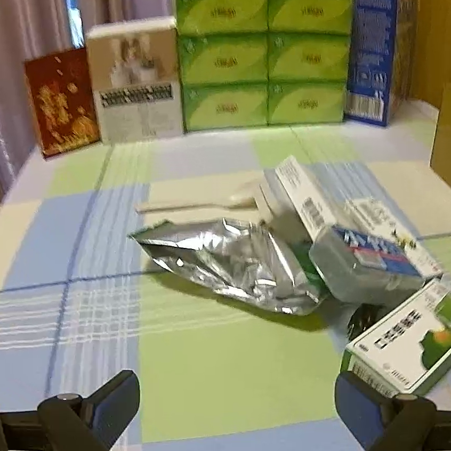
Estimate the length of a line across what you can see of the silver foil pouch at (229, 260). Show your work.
Actual span ≈ 6.6 cm
Edge pixels: (219, 295), (242, 221)
Span in pixels = √((242 − 219)² + (295 − 221)²) = 77 px
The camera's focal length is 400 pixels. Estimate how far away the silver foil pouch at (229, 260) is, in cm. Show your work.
Depth = focal length × actual span / span in pixels = 400 × 6.6 / 77 = 34.3 cm
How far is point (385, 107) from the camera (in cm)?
59.1
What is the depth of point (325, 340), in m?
0.30
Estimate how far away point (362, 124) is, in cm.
62.5
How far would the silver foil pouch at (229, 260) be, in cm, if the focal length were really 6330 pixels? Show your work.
Depth = focal length × actual span / span in pixels = 6330 × 6.6 / 77 = 542.6 cm
